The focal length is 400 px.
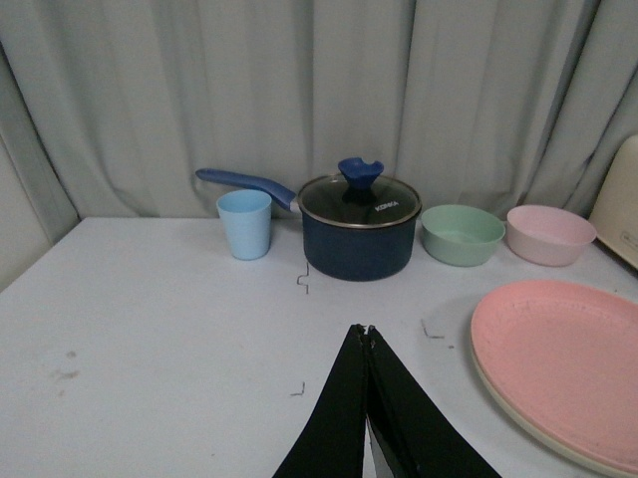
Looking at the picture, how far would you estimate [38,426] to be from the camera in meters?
0.355

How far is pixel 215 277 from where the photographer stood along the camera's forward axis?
547 mm

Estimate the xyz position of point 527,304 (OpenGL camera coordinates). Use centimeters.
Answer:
(24.6, -7.0, -46.6)

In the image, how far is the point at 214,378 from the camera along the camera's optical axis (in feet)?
1.311

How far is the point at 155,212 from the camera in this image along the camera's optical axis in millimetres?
671

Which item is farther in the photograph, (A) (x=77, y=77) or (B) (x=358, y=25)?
(A) (x=77, y=77)

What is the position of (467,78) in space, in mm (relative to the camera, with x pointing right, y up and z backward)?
(195, 220, -520)

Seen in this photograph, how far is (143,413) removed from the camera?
366 millimetres

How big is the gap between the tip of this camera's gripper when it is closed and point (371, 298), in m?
0.413

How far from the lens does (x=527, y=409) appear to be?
1.156ft

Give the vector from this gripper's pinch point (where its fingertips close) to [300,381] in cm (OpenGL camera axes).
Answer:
(-2.7, -11.5, -29.4)

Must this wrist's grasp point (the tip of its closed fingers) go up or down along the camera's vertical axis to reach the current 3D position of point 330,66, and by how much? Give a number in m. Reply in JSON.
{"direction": "up", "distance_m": 0.254}

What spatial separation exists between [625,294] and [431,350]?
297mm

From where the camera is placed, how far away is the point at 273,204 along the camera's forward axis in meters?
0.662

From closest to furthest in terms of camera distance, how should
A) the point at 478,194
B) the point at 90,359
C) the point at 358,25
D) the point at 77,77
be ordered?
1. the point at 90,359
2. the point at 358,25
3. the point at 77,77
4. the point at 478,194

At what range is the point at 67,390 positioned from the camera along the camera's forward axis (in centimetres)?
38.8

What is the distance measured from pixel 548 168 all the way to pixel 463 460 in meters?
0.654

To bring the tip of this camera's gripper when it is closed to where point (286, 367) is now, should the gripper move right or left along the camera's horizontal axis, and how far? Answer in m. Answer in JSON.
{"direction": "left", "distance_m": 0.042}

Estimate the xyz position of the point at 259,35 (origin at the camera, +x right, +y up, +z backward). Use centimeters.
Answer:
(-7.5, 26.5, -50.0)

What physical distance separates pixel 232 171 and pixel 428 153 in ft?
0.970

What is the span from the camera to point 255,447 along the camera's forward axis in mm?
338

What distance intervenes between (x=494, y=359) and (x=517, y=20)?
1.355 ft

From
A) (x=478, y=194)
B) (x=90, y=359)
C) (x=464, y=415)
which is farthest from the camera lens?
(x=478, y=194)

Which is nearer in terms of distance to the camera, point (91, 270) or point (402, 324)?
point (402, 324)

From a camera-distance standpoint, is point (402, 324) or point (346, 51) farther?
point (346, 51)

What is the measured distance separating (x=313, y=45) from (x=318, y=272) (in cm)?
29.8

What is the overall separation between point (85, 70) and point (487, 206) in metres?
0.631
